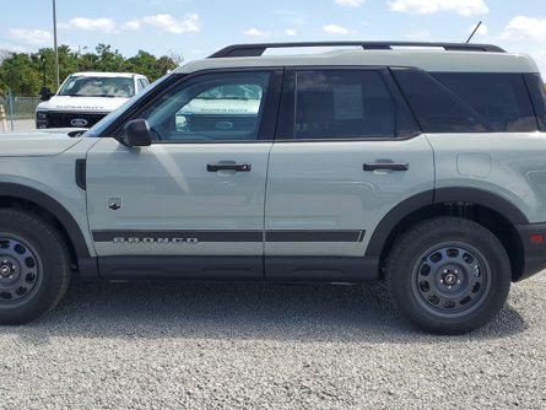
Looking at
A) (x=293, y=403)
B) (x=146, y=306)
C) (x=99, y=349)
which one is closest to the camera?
(x=293, y=403)

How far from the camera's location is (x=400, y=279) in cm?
458

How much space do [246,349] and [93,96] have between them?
10542 millimetres

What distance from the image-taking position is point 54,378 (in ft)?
12.3

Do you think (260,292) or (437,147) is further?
(260,292)

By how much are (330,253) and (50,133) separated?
240 cm

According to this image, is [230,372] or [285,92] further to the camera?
[285,92]

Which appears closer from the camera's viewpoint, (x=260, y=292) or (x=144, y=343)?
(x=144, y=343)

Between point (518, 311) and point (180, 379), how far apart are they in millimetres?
2765

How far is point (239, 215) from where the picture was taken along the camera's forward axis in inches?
177

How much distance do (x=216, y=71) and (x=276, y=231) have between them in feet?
3.86

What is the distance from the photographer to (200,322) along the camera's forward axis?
476cm

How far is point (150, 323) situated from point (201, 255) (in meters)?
0.63

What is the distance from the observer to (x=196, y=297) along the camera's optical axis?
17.5 feet

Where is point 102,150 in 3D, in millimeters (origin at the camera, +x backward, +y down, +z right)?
(-4508, -367, -1145)

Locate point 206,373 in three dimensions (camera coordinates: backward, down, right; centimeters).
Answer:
(-387, 97, -38)

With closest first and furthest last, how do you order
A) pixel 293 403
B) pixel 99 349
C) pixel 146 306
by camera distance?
pixel 293 403, pixel 99 349, pixel 146 306

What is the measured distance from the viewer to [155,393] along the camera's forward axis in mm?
3590

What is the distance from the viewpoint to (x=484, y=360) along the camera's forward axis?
4.22 meters

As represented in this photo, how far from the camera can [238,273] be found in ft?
15.1

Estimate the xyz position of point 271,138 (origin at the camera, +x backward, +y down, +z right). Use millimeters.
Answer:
(-4566, -448, -10)

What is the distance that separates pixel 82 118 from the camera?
1271cm

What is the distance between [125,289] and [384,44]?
278 centimetres
